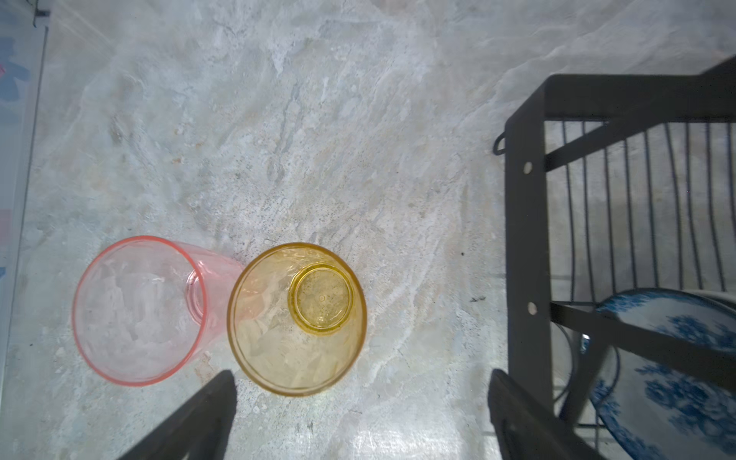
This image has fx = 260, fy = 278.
In image terms, the vertical direction the blue-and-white patterned bowl located at (x=657, y=401) must move to reach the dish rack located at (x=588, y=179) is up.
The direction the pink tumbler located at (x=159, y=331) must move sideways to be horizontally centred in the image is right.
The correct sideways move for the gripper to line up with the dish rack located at (x=588, y=179) is to the right.
Compared with the blue-and-white patterned bowl located at (x=657, y=401), the jaws are further to the left in the image.
Toward the dish rack located at (x=588, y=179), the pink tumbler located at (x=159, y=331) must move in the image in this vertical direction: up.
